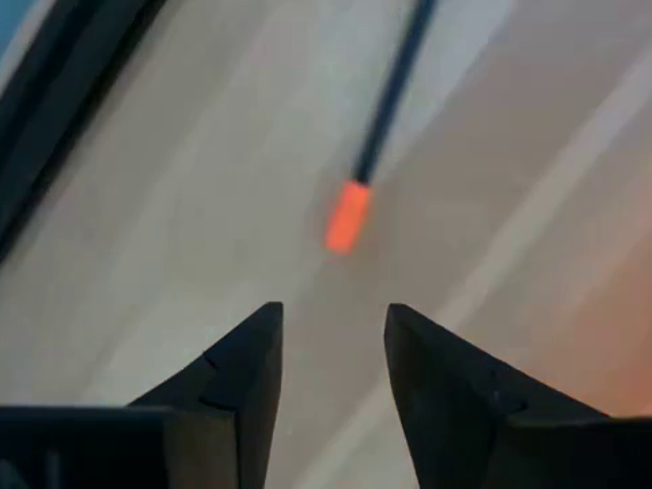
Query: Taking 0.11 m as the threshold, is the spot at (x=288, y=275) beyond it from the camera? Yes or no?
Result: Yes
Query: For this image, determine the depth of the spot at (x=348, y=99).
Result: Approximately 0.154 m
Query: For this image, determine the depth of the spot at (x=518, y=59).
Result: Approximately 0.157 m
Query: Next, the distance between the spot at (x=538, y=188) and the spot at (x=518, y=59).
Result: Approximately 0.046 m
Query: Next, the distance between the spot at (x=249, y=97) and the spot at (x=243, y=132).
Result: Approximately 0.012 m
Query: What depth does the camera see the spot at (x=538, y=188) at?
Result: Approximately 0.165 m
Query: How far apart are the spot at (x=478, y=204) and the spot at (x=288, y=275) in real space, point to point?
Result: Approximately 0.074 m
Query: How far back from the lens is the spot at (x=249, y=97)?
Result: Approximately 0.150 m
